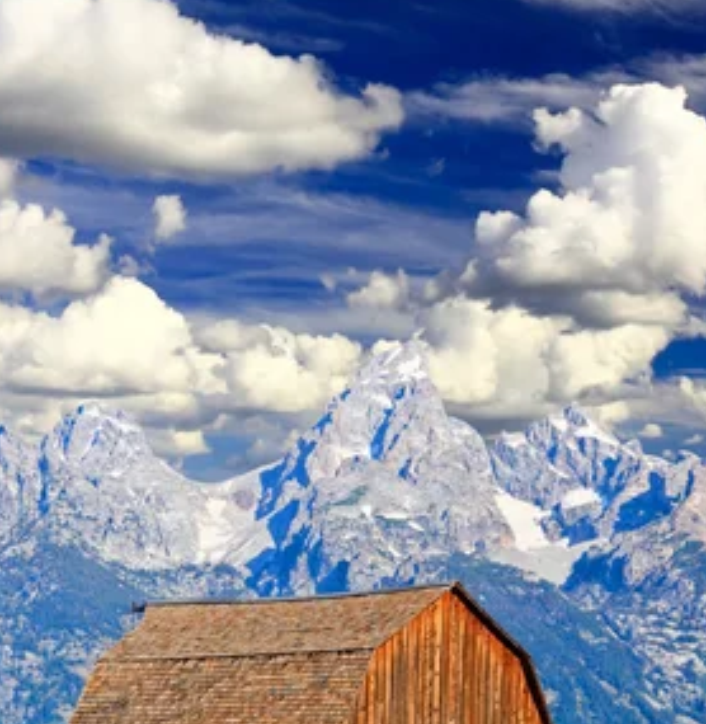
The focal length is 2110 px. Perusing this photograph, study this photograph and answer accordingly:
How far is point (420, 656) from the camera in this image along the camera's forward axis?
193 ft

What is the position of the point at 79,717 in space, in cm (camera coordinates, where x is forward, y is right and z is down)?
(6401, -831, 1085)

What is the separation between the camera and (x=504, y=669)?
60.3 meters

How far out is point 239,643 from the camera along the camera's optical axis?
62527 mm

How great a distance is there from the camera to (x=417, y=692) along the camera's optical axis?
58.3 metres

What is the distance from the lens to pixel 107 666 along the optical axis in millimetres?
65082

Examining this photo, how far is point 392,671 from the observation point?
57.9 metres

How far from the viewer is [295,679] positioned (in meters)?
58.4

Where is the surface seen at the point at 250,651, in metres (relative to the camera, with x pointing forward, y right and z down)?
(61.44, -3.00, 8.47)

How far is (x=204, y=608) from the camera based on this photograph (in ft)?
220

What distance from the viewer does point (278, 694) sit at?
2294 inches
